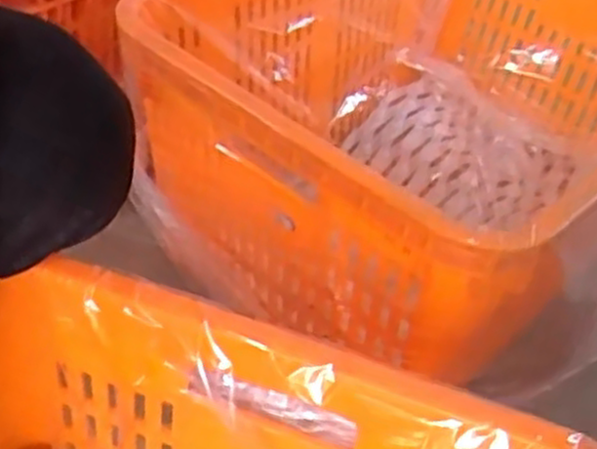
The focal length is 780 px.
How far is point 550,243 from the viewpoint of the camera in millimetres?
465

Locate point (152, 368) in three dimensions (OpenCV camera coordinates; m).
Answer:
(-0.077, 0.076, 0.404)

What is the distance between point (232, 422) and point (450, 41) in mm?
690

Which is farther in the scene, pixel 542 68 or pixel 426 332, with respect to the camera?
pixel 542 68

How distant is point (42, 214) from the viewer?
0.362 m

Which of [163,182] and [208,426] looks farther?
[163,182]

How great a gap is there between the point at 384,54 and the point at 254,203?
296 mm

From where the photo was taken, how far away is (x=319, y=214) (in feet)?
1.778

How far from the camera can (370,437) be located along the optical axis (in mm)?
371

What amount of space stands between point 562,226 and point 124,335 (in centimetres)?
25.9

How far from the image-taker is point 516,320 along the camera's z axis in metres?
0.517

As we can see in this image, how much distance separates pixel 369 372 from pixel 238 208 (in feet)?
0.877

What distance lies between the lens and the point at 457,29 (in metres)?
0.960

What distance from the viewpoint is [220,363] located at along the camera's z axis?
1.252ft

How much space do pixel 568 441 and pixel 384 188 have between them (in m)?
0.182

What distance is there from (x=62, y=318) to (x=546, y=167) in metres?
0.635

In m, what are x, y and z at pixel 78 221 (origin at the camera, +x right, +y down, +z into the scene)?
(-0.108, -0.002, 0.381)

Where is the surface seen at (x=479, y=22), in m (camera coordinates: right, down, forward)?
(0.210, -0.234, 0.934)

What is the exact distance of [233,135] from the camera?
54.7cm

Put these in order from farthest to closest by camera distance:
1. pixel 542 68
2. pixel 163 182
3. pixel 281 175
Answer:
1. pixel 542 68
2. pixel 163 182
3. pixel 281 175

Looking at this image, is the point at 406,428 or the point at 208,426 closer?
the point at 406,428

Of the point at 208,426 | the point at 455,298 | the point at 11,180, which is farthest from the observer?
the point at 455,298

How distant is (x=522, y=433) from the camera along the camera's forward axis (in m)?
0.348
